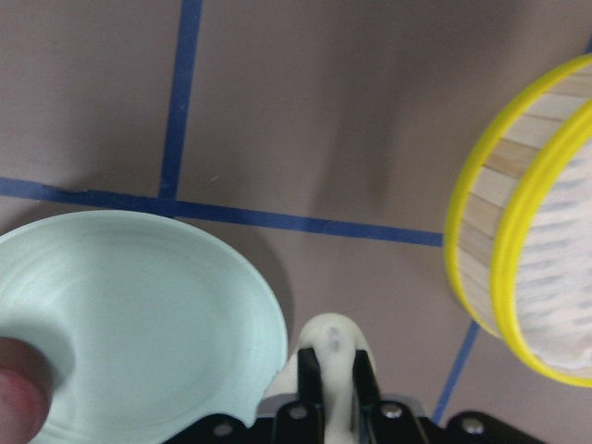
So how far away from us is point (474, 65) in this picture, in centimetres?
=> 25.4 cm
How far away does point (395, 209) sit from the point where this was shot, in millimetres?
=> 280 mm
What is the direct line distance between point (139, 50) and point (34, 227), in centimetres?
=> 10.2 cm
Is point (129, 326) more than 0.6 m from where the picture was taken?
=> no
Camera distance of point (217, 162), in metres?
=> 0.244 m
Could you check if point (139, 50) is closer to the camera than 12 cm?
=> no
